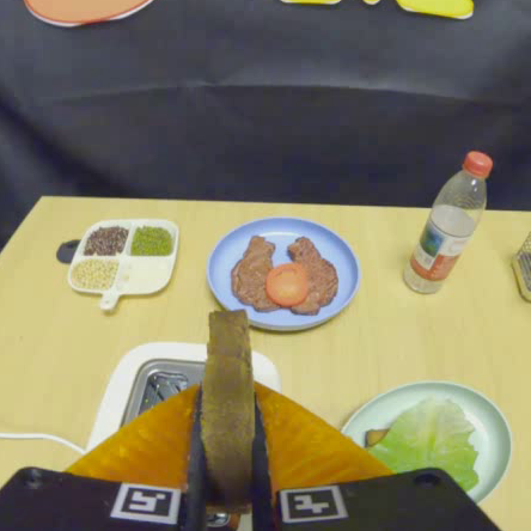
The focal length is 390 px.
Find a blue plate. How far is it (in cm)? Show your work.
Location: (225, 260)
Opposite edges: (207, 273), (360, 273)
Size in the image = 360 − 207 = 153 px
Real size ≈ 20.4 cm
Distance from the camera = focal length × real size ÷ size in the image = 390 × 20.4 ÷ 153 = 52.0 cm
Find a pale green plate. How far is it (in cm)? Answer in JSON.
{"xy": [486, 427], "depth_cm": 28.6}
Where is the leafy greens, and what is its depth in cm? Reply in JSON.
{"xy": [434, 440], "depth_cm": 28.3}
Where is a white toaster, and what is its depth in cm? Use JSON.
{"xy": [147, 379], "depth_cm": 23.8}
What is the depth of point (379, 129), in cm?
66.1
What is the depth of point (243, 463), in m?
0.088
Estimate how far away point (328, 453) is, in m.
0.086
